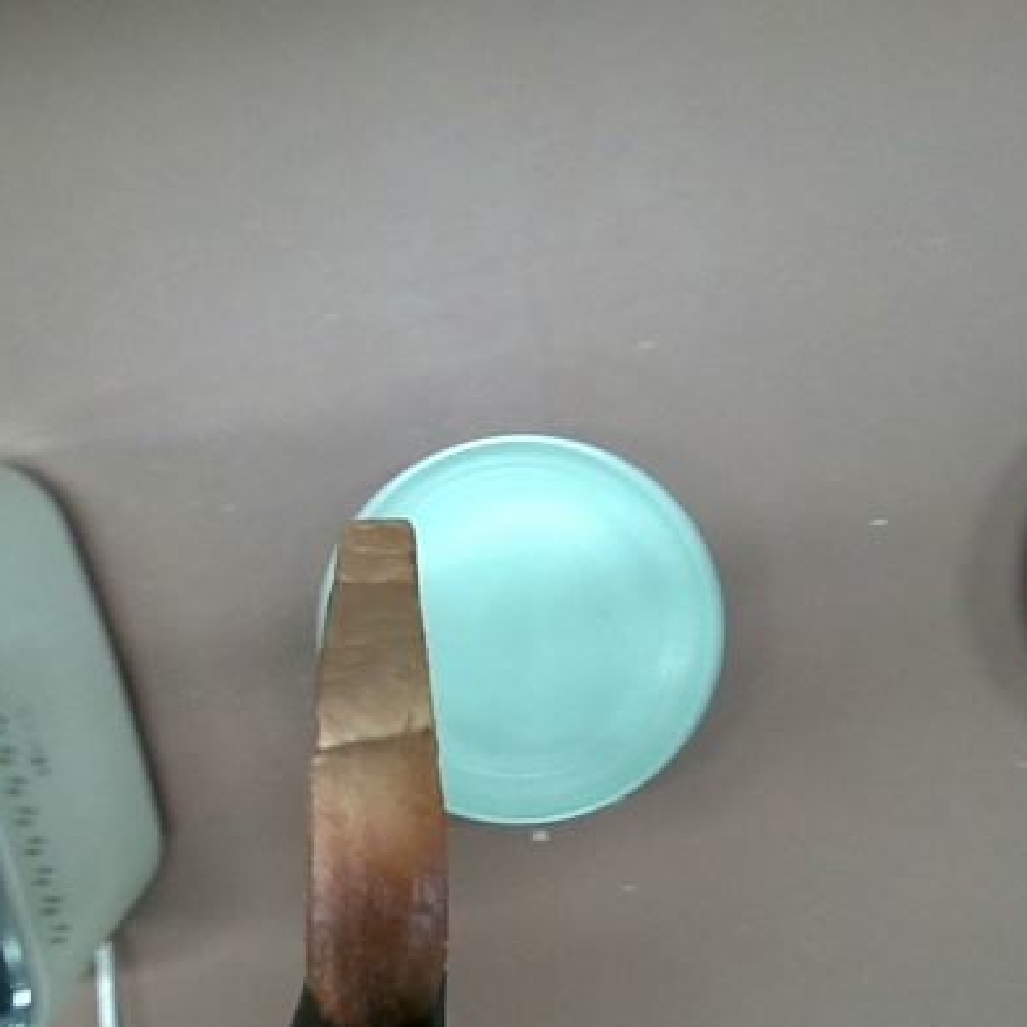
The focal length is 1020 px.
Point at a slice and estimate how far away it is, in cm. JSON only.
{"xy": [380, 811], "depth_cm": 13.7}
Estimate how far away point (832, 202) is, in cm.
47.8
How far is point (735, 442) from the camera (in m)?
0.504
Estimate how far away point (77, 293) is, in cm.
50.3
